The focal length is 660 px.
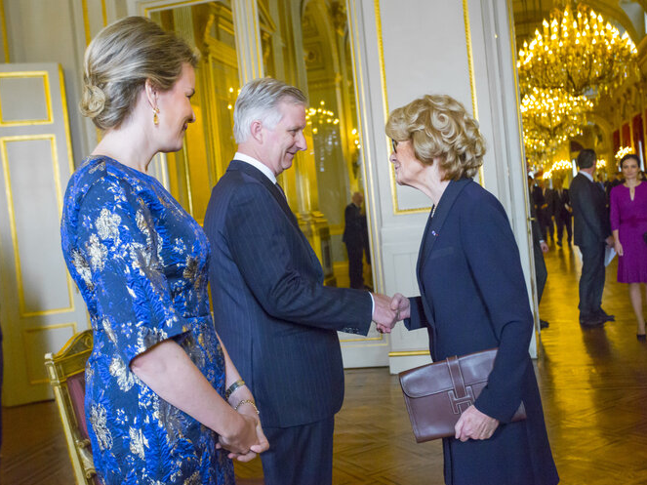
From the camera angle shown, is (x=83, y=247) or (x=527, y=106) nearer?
(x=83, y=247)

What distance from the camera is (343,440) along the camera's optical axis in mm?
3841

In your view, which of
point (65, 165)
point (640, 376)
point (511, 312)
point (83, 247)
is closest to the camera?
point (83, 247)

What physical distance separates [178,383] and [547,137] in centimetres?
1894

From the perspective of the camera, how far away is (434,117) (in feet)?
5.72

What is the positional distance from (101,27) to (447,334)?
5119 millimetres

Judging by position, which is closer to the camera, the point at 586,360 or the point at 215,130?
the point at 586,360

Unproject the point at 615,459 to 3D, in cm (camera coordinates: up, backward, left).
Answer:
(-106, -320, -142)

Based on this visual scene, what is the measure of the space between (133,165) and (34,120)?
4.80 m

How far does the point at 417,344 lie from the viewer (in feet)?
16.8

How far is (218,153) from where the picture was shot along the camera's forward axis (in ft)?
20.2

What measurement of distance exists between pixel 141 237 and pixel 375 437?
2.98 meters

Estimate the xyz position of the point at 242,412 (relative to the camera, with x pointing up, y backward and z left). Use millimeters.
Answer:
(-369, -1426, 176)

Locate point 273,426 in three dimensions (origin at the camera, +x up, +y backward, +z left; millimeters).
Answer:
(-523, -1861, 141)

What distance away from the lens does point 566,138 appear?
65.2 feet

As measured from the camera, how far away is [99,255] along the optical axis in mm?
1134

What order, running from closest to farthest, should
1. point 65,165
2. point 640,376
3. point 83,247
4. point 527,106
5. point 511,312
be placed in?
point 83,247 → point 511,312 → point 640,376 → point 65,165 → point 527,106

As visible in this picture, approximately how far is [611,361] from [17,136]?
5.10 m

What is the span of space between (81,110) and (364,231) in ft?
15.0

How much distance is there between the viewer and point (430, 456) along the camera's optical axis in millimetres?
3493

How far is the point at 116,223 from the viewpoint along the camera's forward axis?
1.13m

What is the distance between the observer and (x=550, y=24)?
10089 mm

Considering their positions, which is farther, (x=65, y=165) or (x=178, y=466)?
(x=65, y=165)
